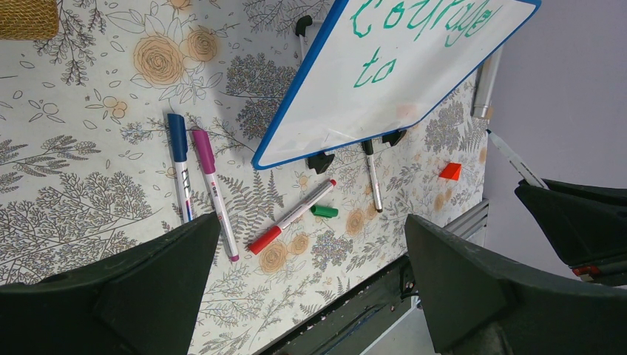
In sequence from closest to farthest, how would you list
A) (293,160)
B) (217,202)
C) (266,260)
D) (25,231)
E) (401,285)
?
(25,231) → (217,202) → (293,160) → (266,260) → (401,285)

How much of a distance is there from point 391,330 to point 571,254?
1.282 ft

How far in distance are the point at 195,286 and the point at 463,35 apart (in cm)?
31.9

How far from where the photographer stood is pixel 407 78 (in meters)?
0.320

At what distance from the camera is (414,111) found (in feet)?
1.403

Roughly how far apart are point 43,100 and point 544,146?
0.871 meters

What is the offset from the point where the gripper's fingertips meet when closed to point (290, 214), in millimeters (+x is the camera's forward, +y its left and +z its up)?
(230, 27, -21)

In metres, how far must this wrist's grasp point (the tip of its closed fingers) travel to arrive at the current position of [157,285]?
0.073

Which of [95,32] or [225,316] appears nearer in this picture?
[95,32]

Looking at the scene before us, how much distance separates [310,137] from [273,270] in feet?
0.558

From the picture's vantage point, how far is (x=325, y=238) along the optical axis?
1.432 feet

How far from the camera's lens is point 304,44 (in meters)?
0.355

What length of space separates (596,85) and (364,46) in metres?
0.668

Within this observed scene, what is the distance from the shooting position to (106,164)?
248 millimetres

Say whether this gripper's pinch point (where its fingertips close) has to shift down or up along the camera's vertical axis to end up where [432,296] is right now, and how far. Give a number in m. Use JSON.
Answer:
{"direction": "down", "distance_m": 0.023}

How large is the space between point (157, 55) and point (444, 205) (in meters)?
0.590

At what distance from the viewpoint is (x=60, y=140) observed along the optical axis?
22.7 centimetres

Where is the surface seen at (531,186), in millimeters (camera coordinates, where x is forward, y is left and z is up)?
(302, -207, -5)

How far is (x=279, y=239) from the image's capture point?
1.253ft

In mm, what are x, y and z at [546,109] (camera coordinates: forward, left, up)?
(697, -514, 159)

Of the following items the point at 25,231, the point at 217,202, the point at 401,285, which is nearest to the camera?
the point at 25,231

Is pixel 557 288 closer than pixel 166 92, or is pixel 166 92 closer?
pixel 557 288

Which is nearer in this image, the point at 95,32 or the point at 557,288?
the point at 557,288

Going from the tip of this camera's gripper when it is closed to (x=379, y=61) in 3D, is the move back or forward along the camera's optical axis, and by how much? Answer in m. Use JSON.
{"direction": "forward", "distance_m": 0.111}

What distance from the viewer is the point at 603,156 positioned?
0.648 metres

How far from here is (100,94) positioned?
238 millimetres

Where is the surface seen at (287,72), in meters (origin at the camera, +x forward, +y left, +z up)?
(0.348, 0.030, 0.118)
